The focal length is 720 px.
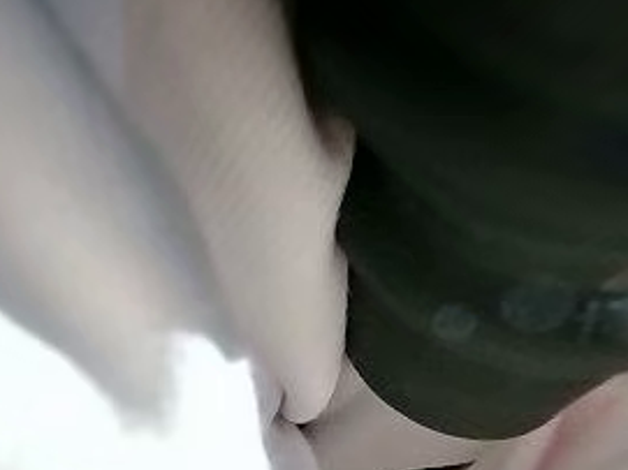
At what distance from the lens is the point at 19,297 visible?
0.217 ft

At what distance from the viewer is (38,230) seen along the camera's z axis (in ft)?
0.22

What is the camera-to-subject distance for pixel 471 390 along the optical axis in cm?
7.7

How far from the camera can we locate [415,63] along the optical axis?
0.240 ft

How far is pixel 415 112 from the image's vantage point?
7.4 cm

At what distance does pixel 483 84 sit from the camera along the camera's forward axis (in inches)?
2.80

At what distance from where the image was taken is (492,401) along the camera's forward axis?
0.08 metres

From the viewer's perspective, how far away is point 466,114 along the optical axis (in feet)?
0.24
